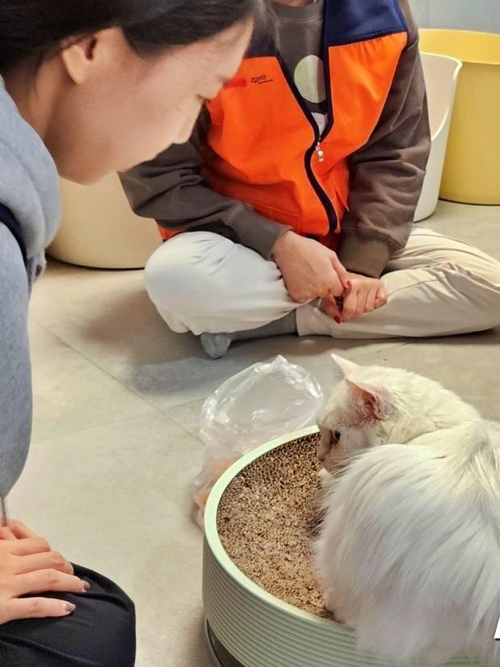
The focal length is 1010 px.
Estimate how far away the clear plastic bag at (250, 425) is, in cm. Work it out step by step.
Endpoints: (192, 504), (322, 389)
Real size ≈ 25.1 cm
Apparent size = sqrt((322 - 192)^2 + (504 - 389)^2) = 174 px
Depth = focal length * real size / apparent size = 1010 * 25.1 / 174 = 145.7 cm
